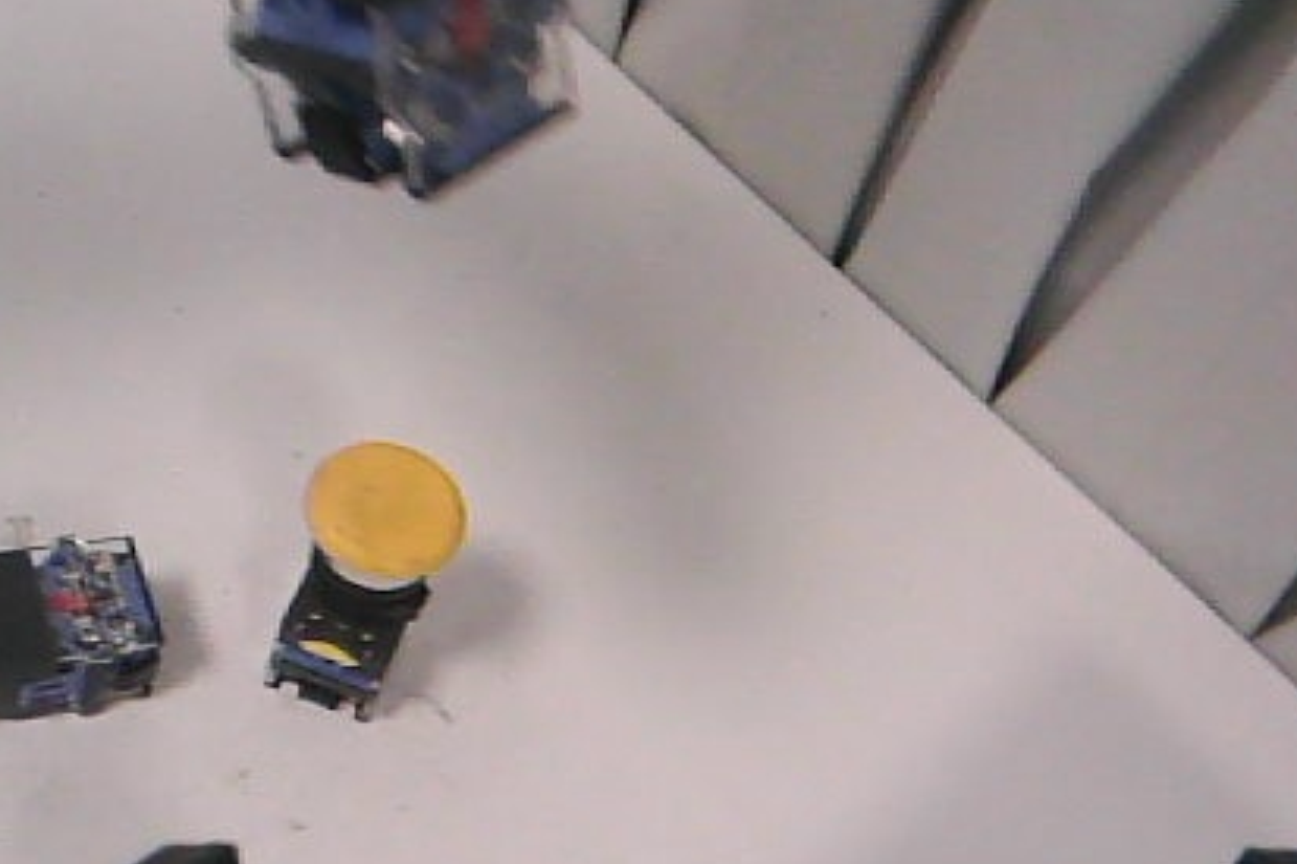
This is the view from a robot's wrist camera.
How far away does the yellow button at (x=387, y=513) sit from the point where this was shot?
about 0.361 m
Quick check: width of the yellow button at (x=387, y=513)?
about 0.035 m
